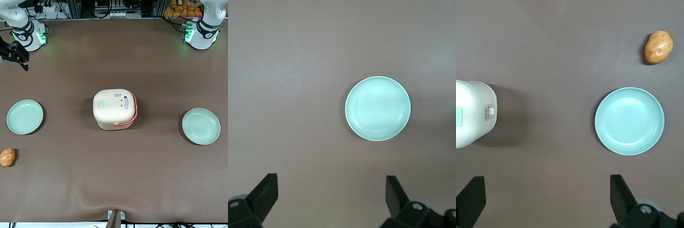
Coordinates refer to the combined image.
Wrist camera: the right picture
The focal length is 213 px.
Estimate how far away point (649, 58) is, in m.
0.584
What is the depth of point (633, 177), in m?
0.647
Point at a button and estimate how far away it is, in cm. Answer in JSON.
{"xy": [456, 117], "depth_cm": 47.0}
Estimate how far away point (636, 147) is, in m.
0.625
